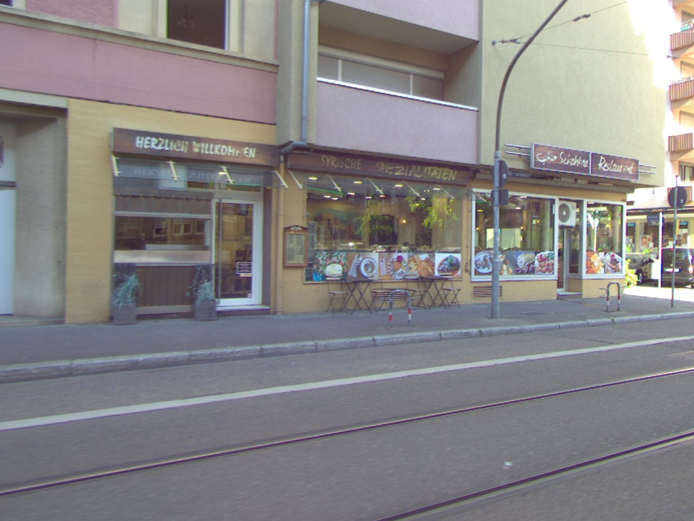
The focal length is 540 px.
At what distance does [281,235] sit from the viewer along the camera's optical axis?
11.2 metres

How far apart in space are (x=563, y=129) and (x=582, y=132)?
2.47 feet

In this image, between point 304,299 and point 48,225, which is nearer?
point 48,225

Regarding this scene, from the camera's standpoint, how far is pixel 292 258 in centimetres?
1134

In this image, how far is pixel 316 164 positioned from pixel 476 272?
5.06 m

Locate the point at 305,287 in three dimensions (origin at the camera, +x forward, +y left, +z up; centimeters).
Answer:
(1150, 87, -53)

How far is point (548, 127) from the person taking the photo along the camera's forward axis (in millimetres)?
13662

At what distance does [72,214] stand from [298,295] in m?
4.42

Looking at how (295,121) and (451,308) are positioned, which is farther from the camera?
(451,308)

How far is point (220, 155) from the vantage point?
34.1 feet

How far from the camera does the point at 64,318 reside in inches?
375

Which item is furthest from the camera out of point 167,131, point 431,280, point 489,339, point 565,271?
point 565,271

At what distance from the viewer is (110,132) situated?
953 centimetres

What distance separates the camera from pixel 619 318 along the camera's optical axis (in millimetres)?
11816

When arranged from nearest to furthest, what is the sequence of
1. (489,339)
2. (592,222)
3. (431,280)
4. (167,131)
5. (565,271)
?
(489,339), (167,131), (431,280), (565,271), (592,222)

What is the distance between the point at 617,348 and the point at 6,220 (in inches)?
407

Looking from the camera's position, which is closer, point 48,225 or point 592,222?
point 48,225

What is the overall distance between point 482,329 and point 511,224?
38738mm

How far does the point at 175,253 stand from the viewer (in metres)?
10.3

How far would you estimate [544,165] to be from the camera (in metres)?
13.3

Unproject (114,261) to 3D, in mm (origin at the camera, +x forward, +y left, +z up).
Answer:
(9808, 4104, -3)

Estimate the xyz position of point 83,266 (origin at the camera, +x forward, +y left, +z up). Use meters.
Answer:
(9.63, 4.54, -0.09)

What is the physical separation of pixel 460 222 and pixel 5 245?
9538mm
